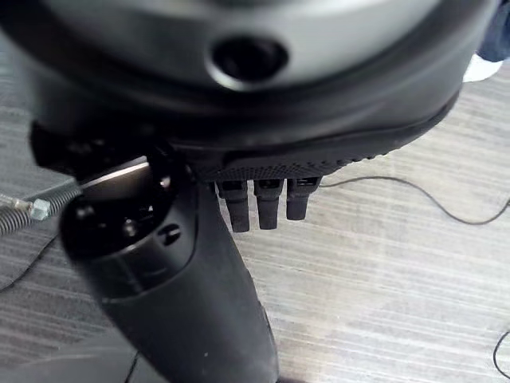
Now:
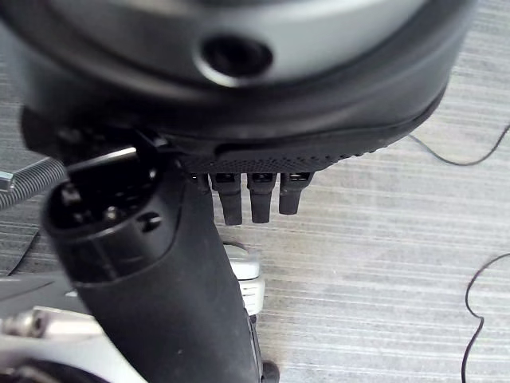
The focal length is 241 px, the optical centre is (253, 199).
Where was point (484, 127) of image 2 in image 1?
[493, 189]
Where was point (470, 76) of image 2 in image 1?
[482, 140]
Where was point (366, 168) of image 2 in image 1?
[376, 216]
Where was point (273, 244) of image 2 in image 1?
[279, 281]
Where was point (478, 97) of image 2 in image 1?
[488, 160]
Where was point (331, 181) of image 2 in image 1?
[341, 225]
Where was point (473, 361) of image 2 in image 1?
out of view
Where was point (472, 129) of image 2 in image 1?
[481, 189]
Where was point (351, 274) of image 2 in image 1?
[355, 321]
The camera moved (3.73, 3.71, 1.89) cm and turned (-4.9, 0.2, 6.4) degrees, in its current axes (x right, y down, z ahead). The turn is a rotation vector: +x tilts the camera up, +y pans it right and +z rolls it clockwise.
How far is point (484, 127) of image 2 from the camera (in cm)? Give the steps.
Match in image 1: (493, 189)
Lens distortion: small
With the camera's turn undone = (493, 189) rotated by (4.9, -0.2, -6.4) degrees = (490, 141)
Disparity in y = 141 - 127 = 14 px
Pixels from centre = 141 - 199 = -58 px
Depth = (focal length · move down - pixels from centre · move ahead) / disparity = (241 · 3.71 - (-58) · 1.89) / 14 = (894.11 - (-109.62)) / 14 = 1003.73 / 14 = 71.7 cm
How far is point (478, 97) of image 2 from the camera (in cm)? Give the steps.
Match in image 1: (488, 160)
Lens distortion: small
With the camera's turn undone = (488, 160) rotated by (4.9, -0.2, -6.4) degrees = (485, 112)
Disparity in y = 112 - 97 = 15 px
Pixels from centre = 112 - 199 = -87 px
Depth = (focal length · move down - pixels from centre · move ahead) / disparity = (241 · 3.71 - (-87) · 1.89) / 15 = (894.11 - (-164.43)) / 15 = 1058.54 / 15 = 70.6 cm
